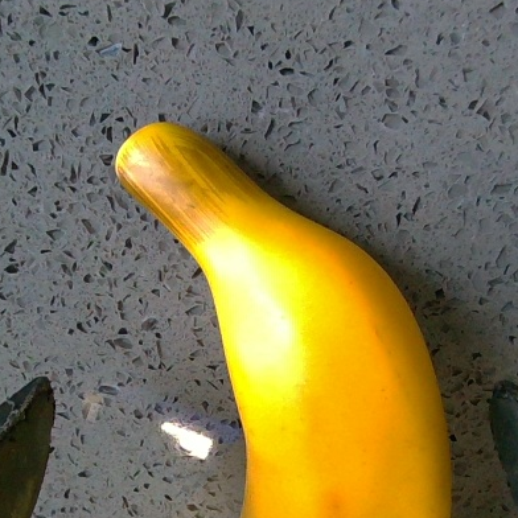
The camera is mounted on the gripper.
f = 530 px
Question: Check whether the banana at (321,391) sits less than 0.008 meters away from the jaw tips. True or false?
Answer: False

